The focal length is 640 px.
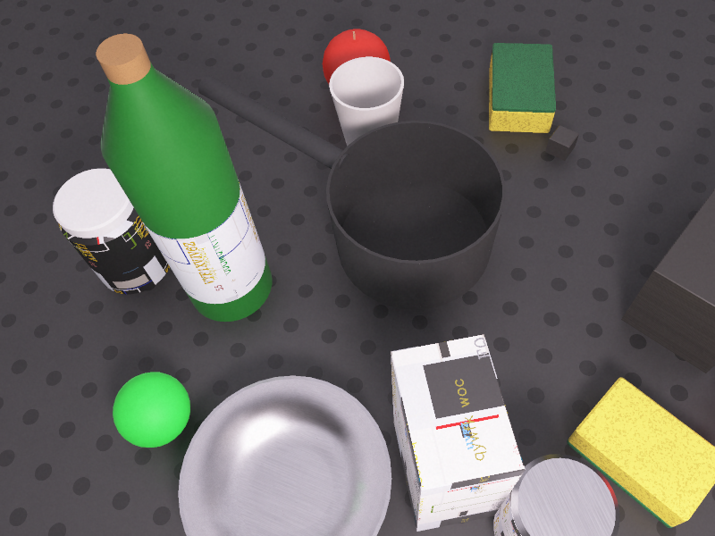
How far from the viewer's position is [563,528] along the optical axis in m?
0.44

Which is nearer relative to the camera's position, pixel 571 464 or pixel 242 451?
pixel 571 464

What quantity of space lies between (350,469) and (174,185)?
0.29 metres

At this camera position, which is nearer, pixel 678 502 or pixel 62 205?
pixel 678 502

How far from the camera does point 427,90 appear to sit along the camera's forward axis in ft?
2.65

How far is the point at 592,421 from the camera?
545 millimetres

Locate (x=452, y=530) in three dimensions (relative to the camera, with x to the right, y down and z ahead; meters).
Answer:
(0.081, 0.222, 0.545)

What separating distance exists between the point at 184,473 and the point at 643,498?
1.251ft

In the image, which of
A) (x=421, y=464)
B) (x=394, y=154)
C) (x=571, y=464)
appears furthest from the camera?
(x=394, y=154)

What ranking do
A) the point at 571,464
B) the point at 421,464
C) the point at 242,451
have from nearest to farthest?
the point at 421,464, the point at 571,464, the point at 242,451

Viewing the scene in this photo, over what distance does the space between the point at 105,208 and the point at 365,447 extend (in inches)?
12.57

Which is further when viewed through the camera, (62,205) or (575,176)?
(575,176)

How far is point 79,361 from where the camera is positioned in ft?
2.12

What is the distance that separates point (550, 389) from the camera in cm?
60.2

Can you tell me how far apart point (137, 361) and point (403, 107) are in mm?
430

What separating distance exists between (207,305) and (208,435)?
0.13m

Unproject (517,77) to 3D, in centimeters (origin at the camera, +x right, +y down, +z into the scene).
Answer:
(18.8, -22.4, 75.4)

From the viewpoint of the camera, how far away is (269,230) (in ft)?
2.34

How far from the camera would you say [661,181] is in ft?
2.34

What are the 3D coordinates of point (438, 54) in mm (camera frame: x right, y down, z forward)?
(105, -279, 839)

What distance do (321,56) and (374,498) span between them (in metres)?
0.57

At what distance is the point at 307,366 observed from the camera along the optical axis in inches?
24.74

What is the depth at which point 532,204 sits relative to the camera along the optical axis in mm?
710
